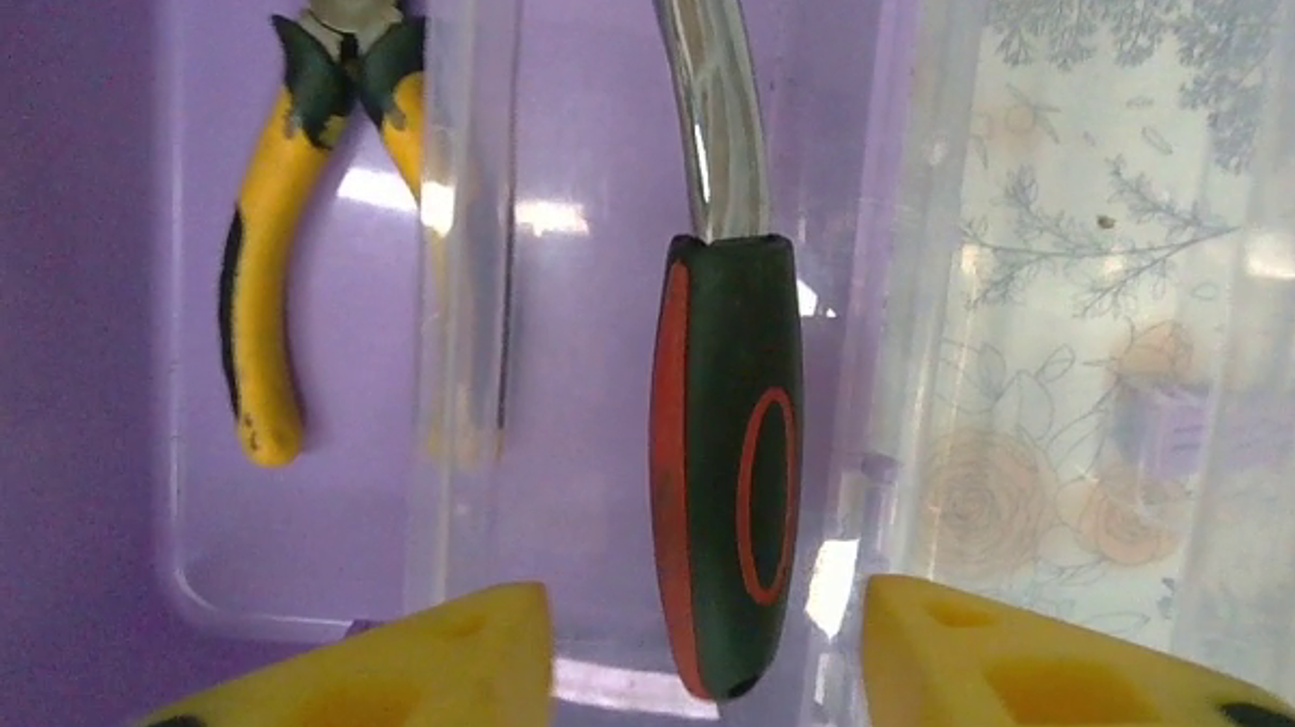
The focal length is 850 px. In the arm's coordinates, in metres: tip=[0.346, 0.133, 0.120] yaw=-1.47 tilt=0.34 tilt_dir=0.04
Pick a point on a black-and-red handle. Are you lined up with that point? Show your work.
Black-and-red handle: pixel (732, 454)
Where the gripper would land: (703, 569)
Offset right in the image ≈ 0.003 m
Offset up in the image ≈ 0.015 m
Image right, in the arm's axes = (cos(yaw), sin(yaw)) = (cos(-1.47), sin(-1.47)) = (0.101, -0.995)
Image up, in the arm's axes = (-sin(yaw), cos(yaw)) = (0.995, 0.101)
Move = offset right · image right + offset up · image up = 0.003 · (0.101, -0.995) + 0.015 · (0.995, 0.101) = (0.015, -0.001) m
New position = tip + move = (0.346, 0.133) + (0.015, -0.001) = (0.361, 0.132) m
Distance to move = √(0.015² + (-0.001)²) = 0.015 m
Lined up (within 0.02 m)? 0.015 < 0.02, so yes
